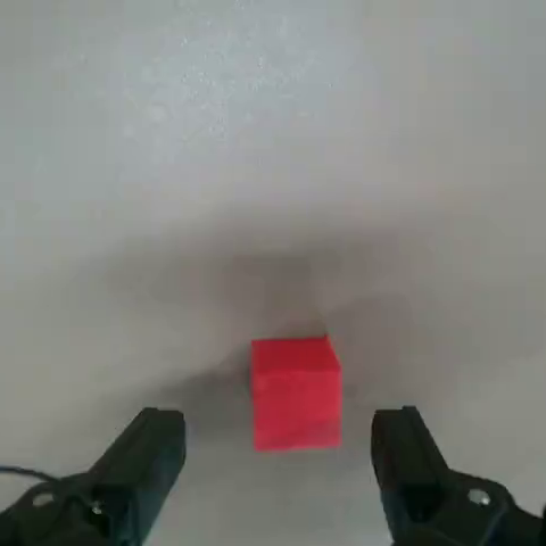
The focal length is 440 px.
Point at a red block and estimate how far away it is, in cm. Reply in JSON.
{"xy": [296, 391], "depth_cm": 16.7}
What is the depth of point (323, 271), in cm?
19.5
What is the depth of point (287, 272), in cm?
19.3
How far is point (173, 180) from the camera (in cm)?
17.9
